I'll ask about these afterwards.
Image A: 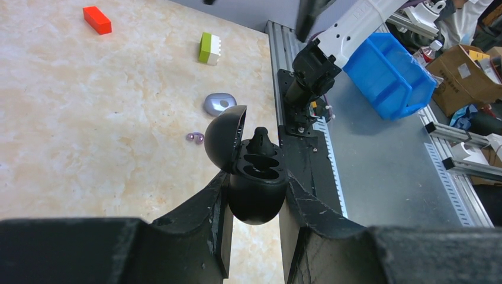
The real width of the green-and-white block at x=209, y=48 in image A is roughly 4.4cm.
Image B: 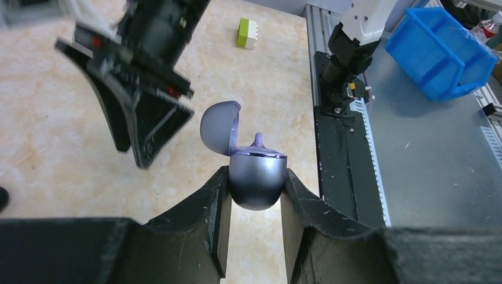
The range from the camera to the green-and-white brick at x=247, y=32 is 57.4cm.
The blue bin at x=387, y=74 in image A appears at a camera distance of 66.0cm.
